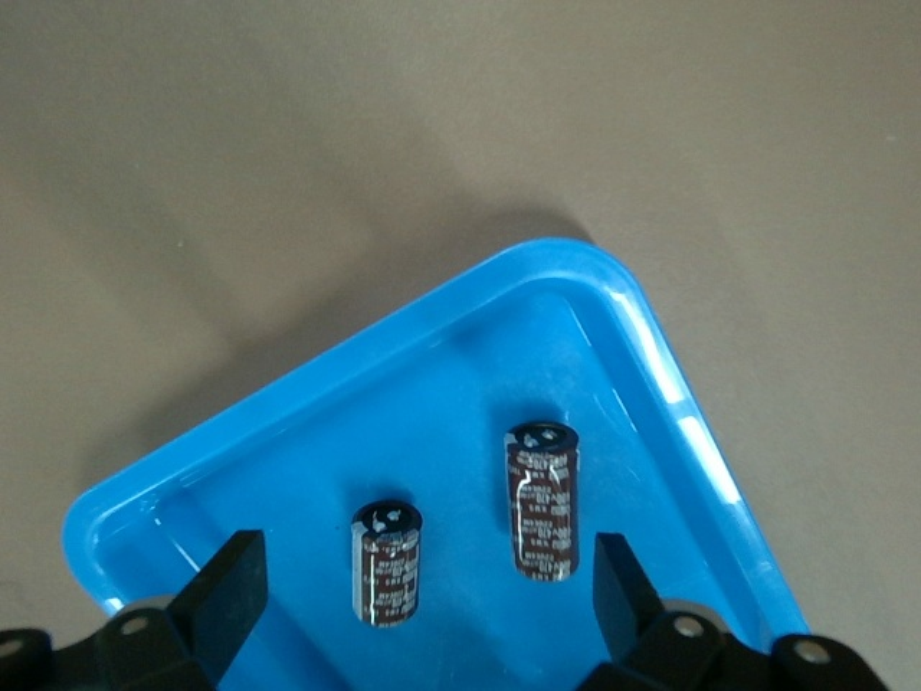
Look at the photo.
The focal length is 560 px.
### Down or up in the picture: which way must the capacitor at pixel 384,526 go to end up at the tray at pixel 541,334?
Up.

### Compared with the capacitor at pixel 384,526, is the tray at pixel 541,334 on the right or the left in the picture?
Right.

### Does the capacitor at pixel 384,526 exceed the width that fits between gripper fingers opened to 50 mm?
No.

